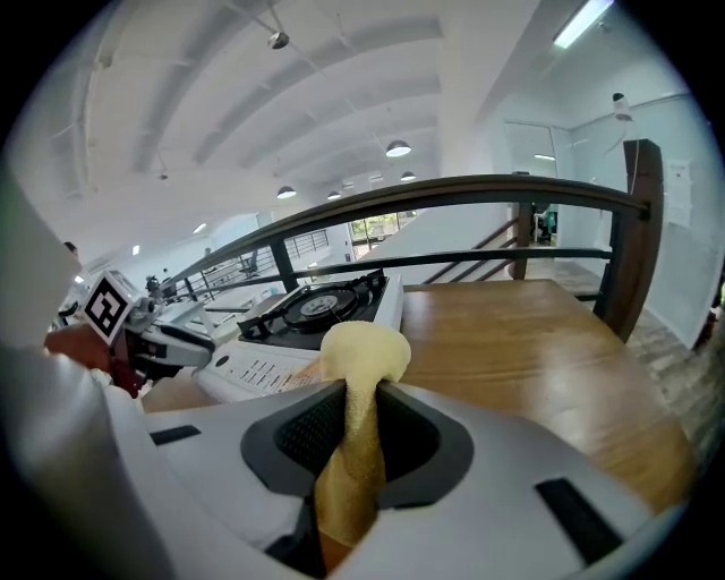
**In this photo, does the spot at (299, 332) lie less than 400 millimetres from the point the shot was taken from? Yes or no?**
yes

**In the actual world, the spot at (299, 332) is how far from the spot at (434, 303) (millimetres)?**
299 millimetres

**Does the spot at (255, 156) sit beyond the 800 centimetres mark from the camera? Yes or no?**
no

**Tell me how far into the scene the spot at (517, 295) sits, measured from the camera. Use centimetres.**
31.9 centimetres

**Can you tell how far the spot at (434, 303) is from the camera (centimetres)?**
37.8 centimetres

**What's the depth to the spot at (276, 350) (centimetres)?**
19.6 centimetres

